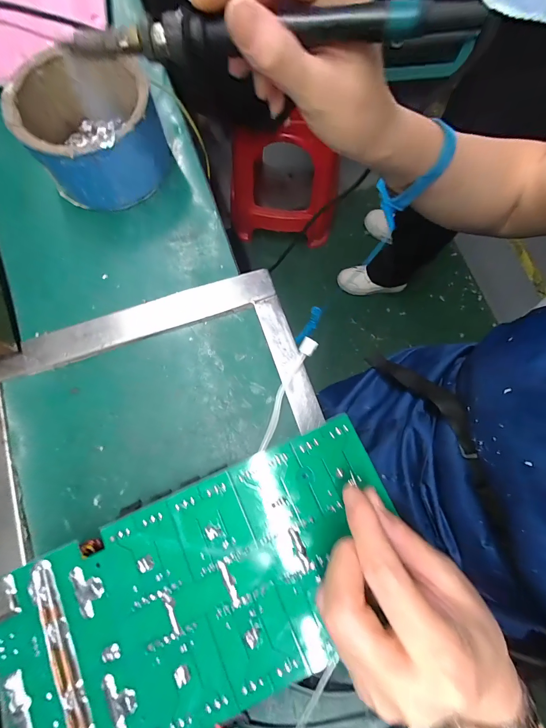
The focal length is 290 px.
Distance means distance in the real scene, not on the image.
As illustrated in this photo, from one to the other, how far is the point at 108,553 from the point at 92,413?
123mm

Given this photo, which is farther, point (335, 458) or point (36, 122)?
point (36, 122)

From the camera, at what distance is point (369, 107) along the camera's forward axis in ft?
0.64

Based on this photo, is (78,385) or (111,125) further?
(111,125)

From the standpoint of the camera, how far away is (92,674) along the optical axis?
0.536 ft

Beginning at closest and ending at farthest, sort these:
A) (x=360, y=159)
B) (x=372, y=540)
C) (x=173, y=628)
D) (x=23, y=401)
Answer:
(x=372, y=540)
(x=173, y=628)
(x=360, y=159)
(x=23, y=401)

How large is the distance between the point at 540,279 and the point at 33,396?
1.59 m

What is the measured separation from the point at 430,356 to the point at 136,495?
38.3 cm

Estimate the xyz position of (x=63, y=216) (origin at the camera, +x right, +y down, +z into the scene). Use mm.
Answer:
(-214, -147, 310)

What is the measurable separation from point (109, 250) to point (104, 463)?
206 mm

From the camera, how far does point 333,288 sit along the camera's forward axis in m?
1.13

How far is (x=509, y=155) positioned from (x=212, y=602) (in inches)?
17.39

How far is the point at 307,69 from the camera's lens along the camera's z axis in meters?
0.17

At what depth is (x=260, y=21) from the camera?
0.520 feet

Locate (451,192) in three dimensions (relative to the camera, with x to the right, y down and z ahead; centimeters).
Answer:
(16.6, -15.7, 28.6)

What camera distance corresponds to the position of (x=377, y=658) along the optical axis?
0.11 meters

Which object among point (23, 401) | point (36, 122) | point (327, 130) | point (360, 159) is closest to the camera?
point (327, 130)

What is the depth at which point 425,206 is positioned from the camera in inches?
11.88

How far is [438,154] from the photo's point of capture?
9.79 inches

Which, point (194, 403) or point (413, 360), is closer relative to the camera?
point (194, 403)

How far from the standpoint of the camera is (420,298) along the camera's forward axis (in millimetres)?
1156

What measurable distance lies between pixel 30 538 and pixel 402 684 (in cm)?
27.9

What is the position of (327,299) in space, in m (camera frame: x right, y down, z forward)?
(0.207, -0.233, 1.132)
